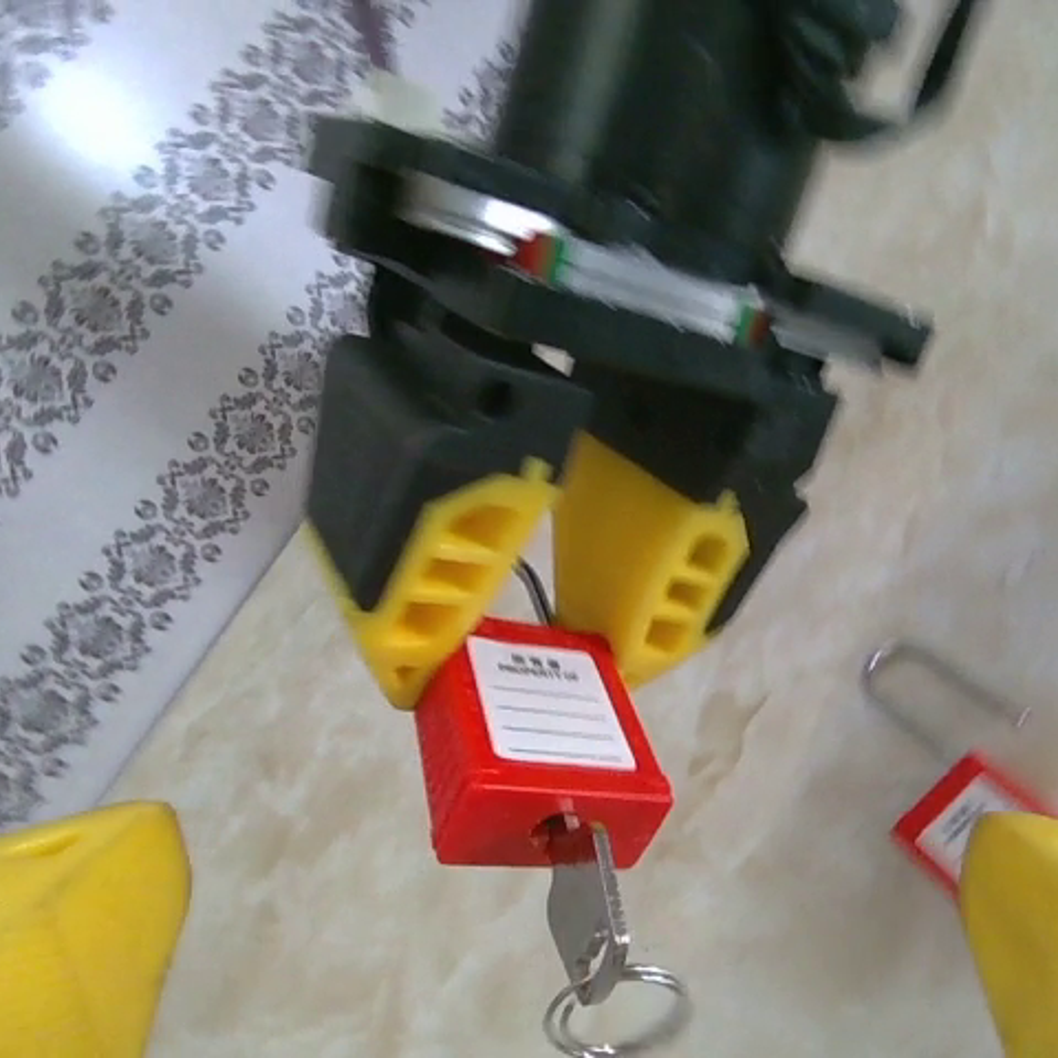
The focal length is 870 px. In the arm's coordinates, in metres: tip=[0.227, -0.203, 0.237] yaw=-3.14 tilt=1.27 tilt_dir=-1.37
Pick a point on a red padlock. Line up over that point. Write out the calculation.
Red padlock: at (543, 750)
Where the gripper would land: below the picture
Error right in the picture ≈ -0.025 m
Error up in the picture ≈ 0.034 m
Picture right, in the arm's axes = (cos(yaw), sin(yaw)) = (cos(-3.14), sin(-3.14)) = (-1.000, -0.002)
Picture up, in the arm's axes = (-sin(yaw), cos(yaw)) = (0.002, -1.000)
Move = error right * picture right + error up * picture up = -0.025 * (-1.000, -0.002) + 0.034 * (0.002, -1.000) = (0.025, -0.034) m
New position = tip + move = (0.227, -0.203) + (0.025, -0.034) = (0.252, -0.237) m
Distance to move = sqrt(0.025^2 + (-0.034)^2) = 0.042 m
Lined up before moving (within 0.02 m)? 0.042 >= 0.02, so no
